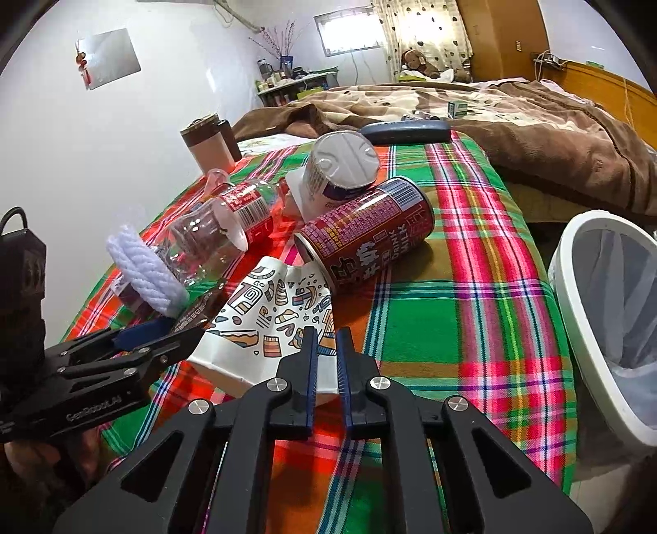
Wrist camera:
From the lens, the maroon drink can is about 14.2cm away.
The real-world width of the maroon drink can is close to 4.6cm.
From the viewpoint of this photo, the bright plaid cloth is 11.2cm away.
